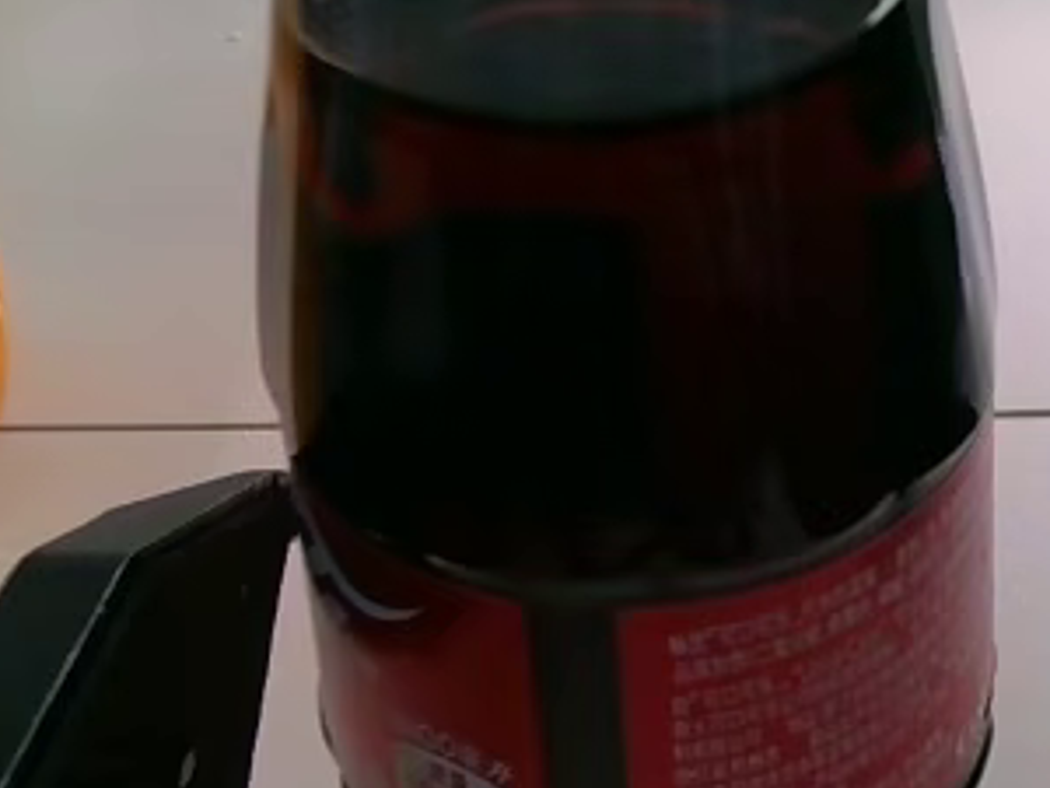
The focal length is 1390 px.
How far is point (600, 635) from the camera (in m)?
0.079
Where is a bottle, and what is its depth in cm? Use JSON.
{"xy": [684, 541], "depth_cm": 7.7}
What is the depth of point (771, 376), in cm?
7.6
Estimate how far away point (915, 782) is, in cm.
9.7
